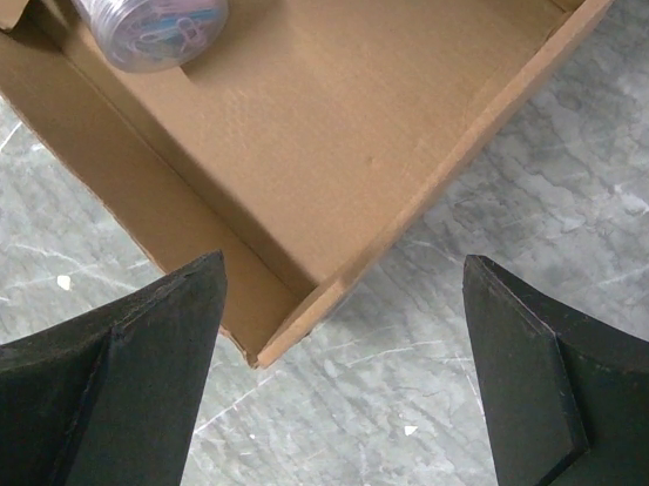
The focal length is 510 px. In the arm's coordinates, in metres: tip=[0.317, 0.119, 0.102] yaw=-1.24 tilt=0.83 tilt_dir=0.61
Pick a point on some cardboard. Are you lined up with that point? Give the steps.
Cardboard: pixel (272, 154)
Spot straight below the gripper: (374, 249)
Gap right in the picture: about -0.067 m
Gap up in the picture: about 0.035 m
Picture right, in the arm's axes = (cos(yaw), sin(yaw)) = (cos(-1.24), sin(-1.24)) = (0.325, -0.946)
Picture up, in the arm's axes = (-sin(yaw), cos(yaw)) = (0.946, 0.325)
Move = gap right * picture right + gap up * picture up = -0.067 * (0.325, -0.946) + 0.035 * (0.946, 0.325) = (0.011, 0.075) m
Goal = tip + move = (0.317, 0.119) + (0.011, 0.075) = (0.328, 0.194) m
Distance to move = sqrt(0.011^2 + 0.075^2) = 0.076 m
Lined up (within 0.02 m)? 0.076 >= 0.02, so no
